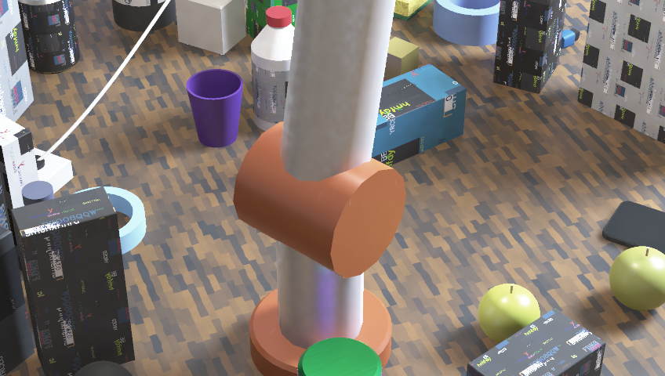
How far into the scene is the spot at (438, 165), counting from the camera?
1.57 m

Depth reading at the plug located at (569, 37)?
1.77 m

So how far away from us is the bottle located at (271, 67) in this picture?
1.56 m

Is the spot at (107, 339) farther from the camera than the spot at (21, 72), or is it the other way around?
the spot at (21, 72)

